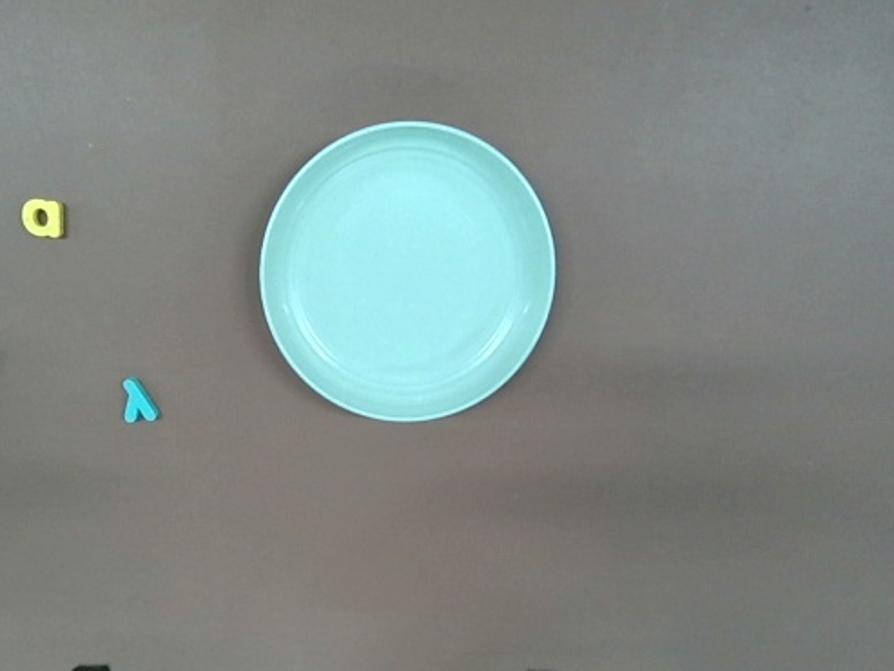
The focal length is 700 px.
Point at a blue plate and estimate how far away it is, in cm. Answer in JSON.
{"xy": [408, 251], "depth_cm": 48.6}
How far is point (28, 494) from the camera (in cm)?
54.6
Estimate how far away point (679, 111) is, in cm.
46.5
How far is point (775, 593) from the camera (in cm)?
58.3
